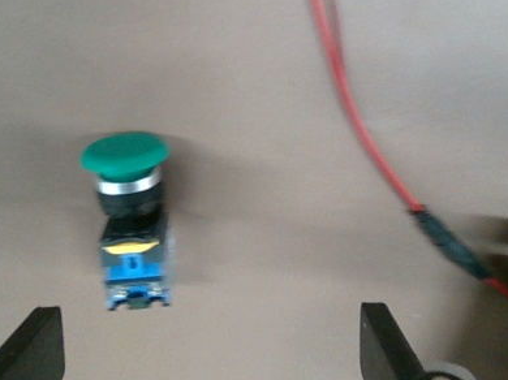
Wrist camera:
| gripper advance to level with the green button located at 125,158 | 2.3 inches. |
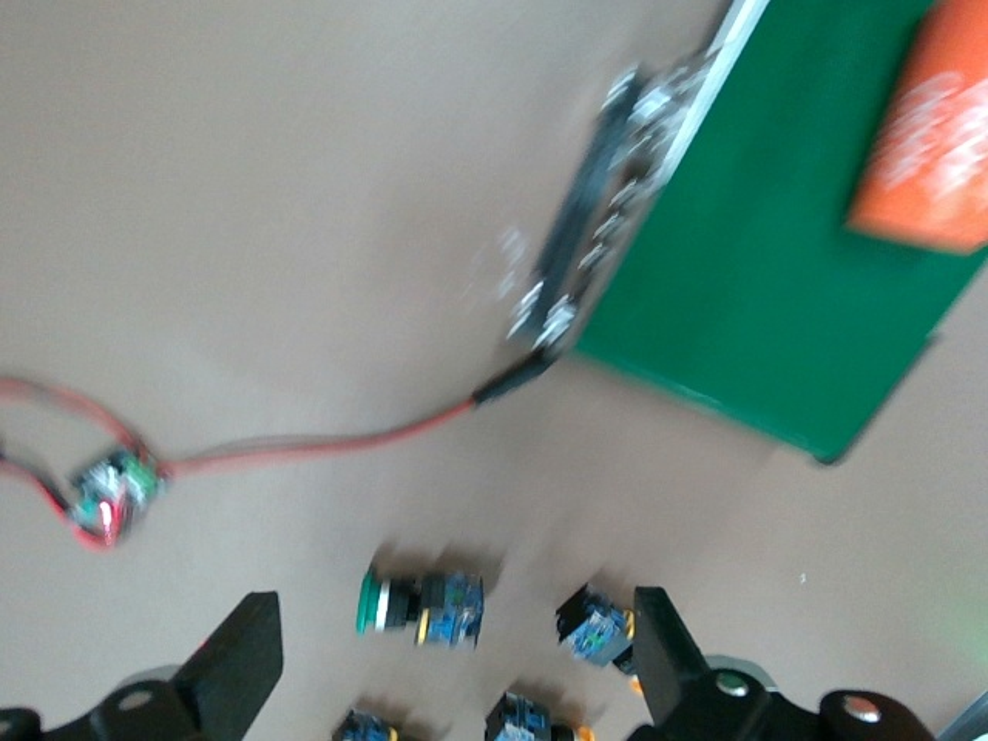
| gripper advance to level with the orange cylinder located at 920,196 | 2.8 inches. |
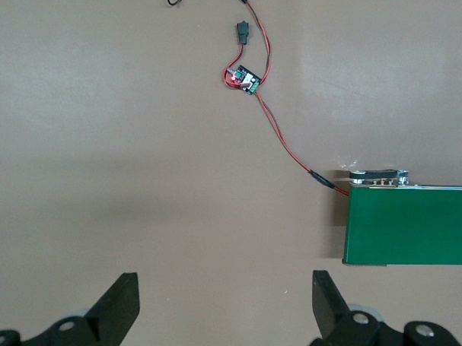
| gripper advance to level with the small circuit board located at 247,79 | 15.9 inches. |
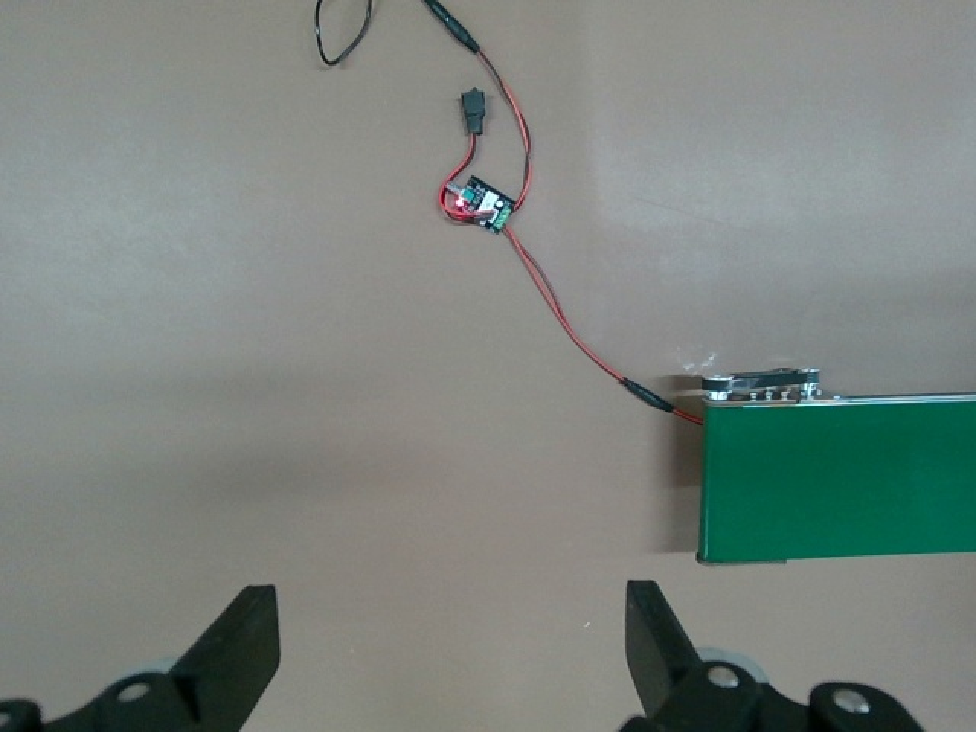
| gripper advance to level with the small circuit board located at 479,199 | 16.0 inches. |
